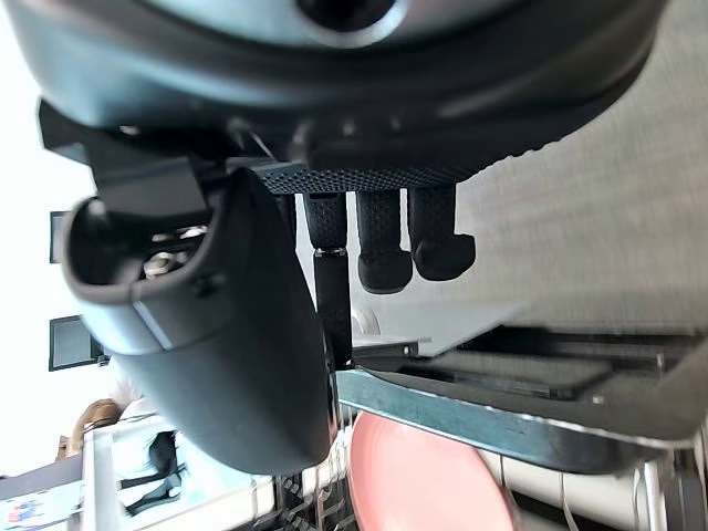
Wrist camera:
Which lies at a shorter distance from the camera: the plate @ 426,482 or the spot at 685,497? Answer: the spot at 685,497
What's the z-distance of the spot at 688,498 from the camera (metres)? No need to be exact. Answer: 0.17 metres
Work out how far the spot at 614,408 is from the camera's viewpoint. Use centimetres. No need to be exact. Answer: 8 centimetres
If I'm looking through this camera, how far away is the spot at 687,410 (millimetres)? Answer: 72 millimetres
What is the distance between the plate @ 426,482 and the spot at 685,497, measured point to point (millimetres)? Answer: 201 millimetres
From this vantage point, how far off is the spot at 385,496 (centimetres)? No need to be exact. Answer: 35 centimetres
